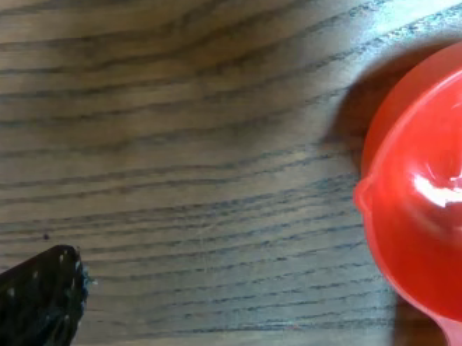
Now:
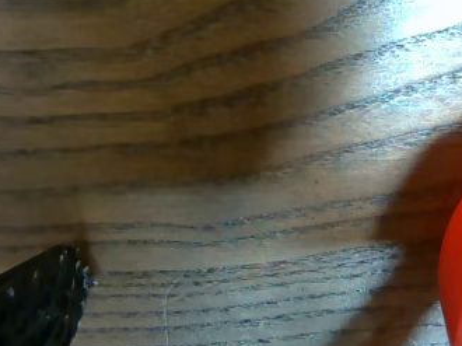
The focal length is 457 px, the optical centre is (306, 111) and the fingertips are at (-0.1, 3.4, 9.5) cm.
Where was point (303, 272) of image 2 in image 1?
[308, 197]
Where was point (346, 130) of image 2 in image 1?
[331, 78]
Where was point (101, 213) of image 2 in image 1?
[146, 161]
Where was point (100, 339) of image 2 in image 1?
[152, 266]
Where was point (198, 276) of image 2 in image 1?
[225, 207]
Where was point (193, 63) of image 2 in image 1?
[209, 35]
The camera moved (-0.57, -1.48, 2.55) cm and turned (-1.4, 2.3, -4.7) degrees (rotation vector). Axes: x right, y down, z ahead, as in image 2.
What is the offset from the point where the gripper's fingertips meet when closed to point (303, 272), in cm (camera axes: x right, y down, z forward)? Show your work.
Match in image 1: (308, 197)
Lens distortion: small
Without the rotation = (308, 197) rotated by (1.4, -2.3, 4.7) degrees = (283, 185)
Disparity in y = 185 - 272 = -87 px
Pixels from centre = 185 - 111 = 74 px
Depth = (focal length * move down - pixels from centre * move ahead) / disparity = (457 * (-1.48) - 74 * 2.55) / (-87) = (-676.36 - 188.7) / (-87) = -865.06 / (-87) = 9.9 cm
Right of the camera = (x - centre x) * depth / focal length = (303 - 306) * 9.9 / 457 = -0.1 cm
Down from the camera = (y - centre y) * depth / focal length = (272 - 111) * 9.9 / 457 = 3.5 cm
From the fingertips = (right, down, depth) - fingertips = (-0.1, 3.5, 9.9) - (-0.1, 3.4, 9.5) = (0.0, 0.1, 0.4) cm
Is that point where the fingertips would close? yes
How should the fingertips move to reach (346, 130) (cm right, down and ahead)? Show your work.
Match in image 1: (331, 78)
Lens distortion: small
Without the rotation = (331, 78) rotated by (1.4, -2.3, 4.7) degrees = (316, 68)
Disparity in y = 68 - 130 = -62 px
Pixels from centre = 68 - 111 = -43 px
Depth = (focal length * move down - pixels from centre * move ahead) / disparity = (457 * (-1.48) - (-43) * 2.55) / (-62) = (-676.36 - (-109.65)) / (-62) = -566.71 / (-62) = 9.1 cm
Right of the camera = (x - centre x) * depth / focal length = (346 - 306) * 9.1 / 457 = 0.8 cm
Down from the camera = (y - centre y) * depth / focal length = (130 - 111) * 9.1 / 457 = 0.4 cm
From the fingertips = (right, down, depth) - fingertips = (0.8, 0.4, 9.1) - (-0.1, 3.4, 9.5) = (0.9, -3.0, -0.4) cm
Is that point where the fingertips would close? no
